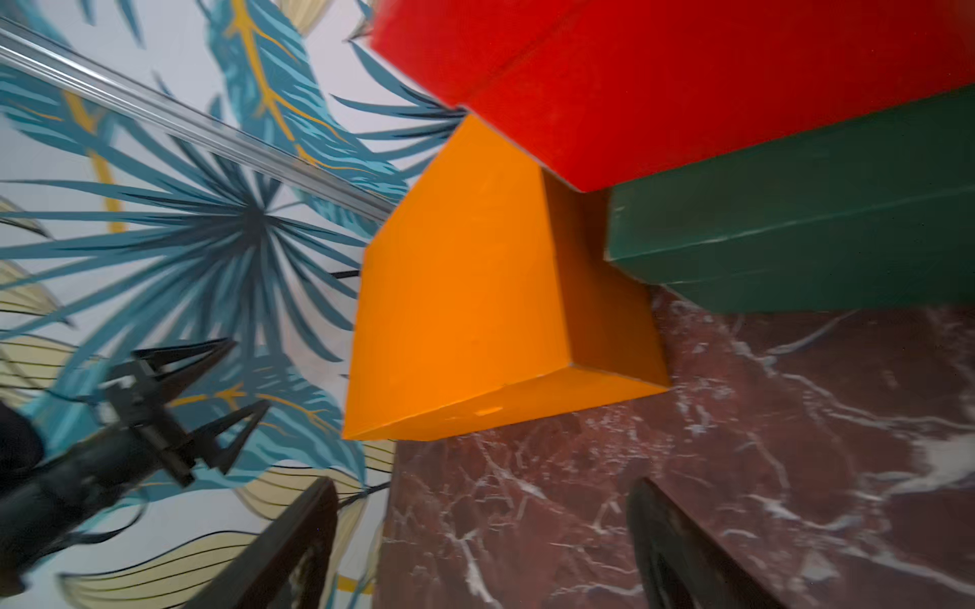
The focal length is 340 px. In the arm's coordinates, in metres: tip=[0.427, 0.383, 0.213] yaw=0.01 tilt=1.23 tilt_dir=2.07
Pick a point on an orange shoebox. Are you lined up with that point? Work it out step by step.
Orange shoebox: at (506, 331)
Going straight down, the gripper lands at: (747, 506)
Error right in the image ~ -0.064 m
Error up in the image ~ 0.091 m
Image right, in the arm's axes = (cos(yaw), sin(yaw)) = (cos(0.01), sin(0.01)) = (1.000, 0.010)
Image up, in the arm's axes = (-sin(yaw), cos(yaw)) = (-0.010, 1.000)
Move = error right * image right + error up * image up = -0.064 * (1.000, 0.010) + 0.091 * (-0.010, 1.000) = (-0.065, 0.090) m
Goal = tip + move = (0.427, 0.383) + (-0.065, 0.090) = (0.362, 0.473) m
Length of the move = sqrt((-0.065)**2 + 0.090**2) = 0.111 m
Lined up (within 0.02 m)? 0.111 >= 0.02, so no
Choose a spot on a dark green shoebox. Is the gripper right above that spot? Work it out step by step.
Dark green shoebox: at (827, 218)
Going straight down, the gripper lands at: (747, 506)
Error right in the image ~ 0.088 m
Error up in the image ~ 0.075 m
Image right, in the arm's axes = (cos(yaw), sin(yaw)) = (cos(0.01), sin(0.01)) = (1.000, 0.010)
Image up, in the arm's axes = (-sin(yaw), cos(yaw)) = (-0.010, 1.000)
Move = error right * image right + error up * image up = 0.088 * (1.000, 0.010) + 0.075 * (-0.010, 1.000) = (0.087, 0.076) m
Goal = tip + move = (0.427, 0.383) + (0.087, 0.076) = (0.514, 0.459) m
Length of the move = sqrt(0.087**2 + 0.076**2) = 0.116 m
Lined up (within 0.02 m)? 0.116 >= 0.02, so no
